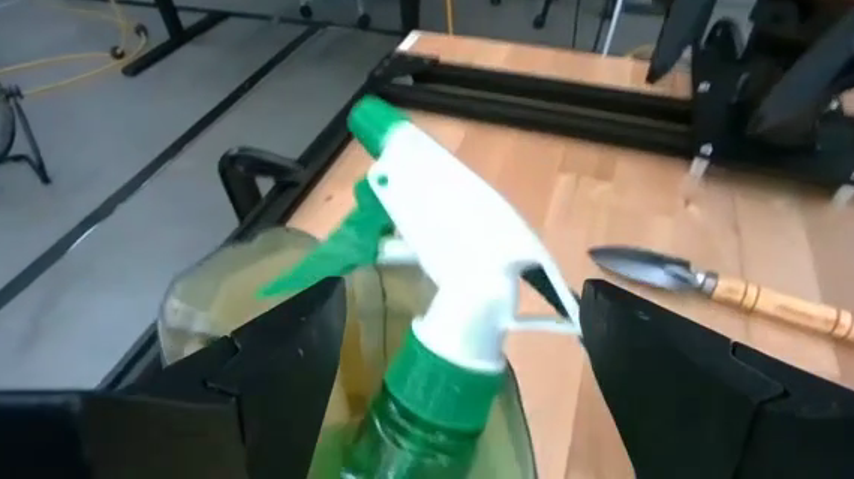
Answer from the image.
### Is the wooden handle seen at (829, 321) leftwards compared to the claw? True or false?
False.

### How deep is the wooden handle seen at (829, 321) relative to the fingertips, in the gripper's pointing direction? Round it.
Roughly 0.16 m.

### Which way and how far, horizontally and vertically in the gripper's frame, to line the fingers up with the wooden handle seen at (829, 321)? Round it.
Right: 0.24 m; down: 0.11 m.

